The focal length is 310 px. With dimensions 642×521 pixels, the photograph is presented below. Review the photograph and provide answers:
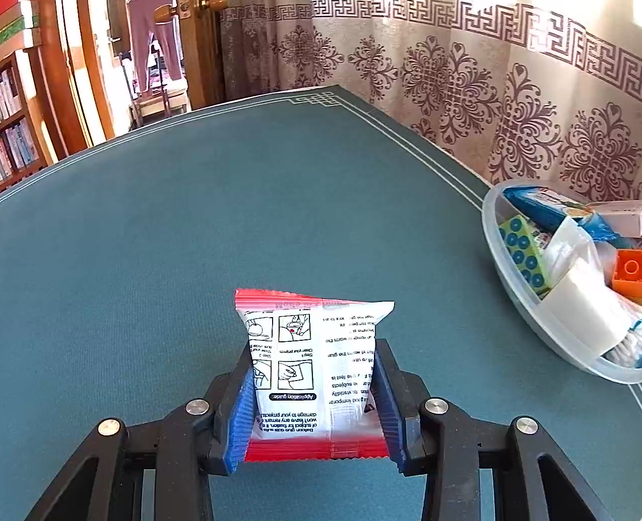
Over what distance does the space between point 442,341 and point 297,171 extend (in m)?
0.218

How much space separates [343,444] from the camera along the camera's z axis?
0.317 ft

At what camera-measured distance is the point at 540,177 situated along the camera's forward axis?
0.267 meters

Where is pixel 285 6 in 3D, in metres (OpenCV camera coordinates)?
(-0.098, -0.712, 0.649)

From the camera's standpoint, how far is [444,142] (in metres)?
0.404

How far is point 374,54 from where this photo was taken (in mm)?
406

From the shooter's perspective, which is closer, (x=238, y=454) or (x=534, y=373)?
(x=238, y=454)

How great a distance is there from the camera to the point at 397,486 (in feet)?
0.404

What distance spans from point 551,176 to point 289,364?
13.41 inches

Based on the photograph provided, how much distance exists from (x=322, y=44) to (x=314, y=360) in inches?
25.91

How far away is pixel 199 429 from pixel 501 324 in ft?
0.648

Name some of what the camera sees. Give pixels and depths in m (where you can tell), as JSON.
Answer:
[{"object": "green table", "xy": [167, 240], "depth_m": 0.241}, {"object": "clear bowl", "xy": [509, 276]}]

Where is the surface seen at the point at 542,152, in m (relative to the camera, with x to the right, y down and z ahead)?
(0.231, -0.114, 0.249)

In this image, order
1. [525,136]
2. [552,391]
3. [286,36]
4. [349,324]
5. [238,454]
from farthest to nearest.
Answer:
[286,36]
[525,136]
[552,391]
[349,324]
[238,454]

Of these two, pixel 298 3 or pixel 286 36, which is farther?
pixel 286 36

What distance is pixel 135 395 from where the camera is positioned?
5.91 inches

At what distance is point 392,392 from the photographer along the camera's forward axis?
0.084 meters

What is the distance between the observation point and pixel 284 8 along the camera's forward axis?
0.655m
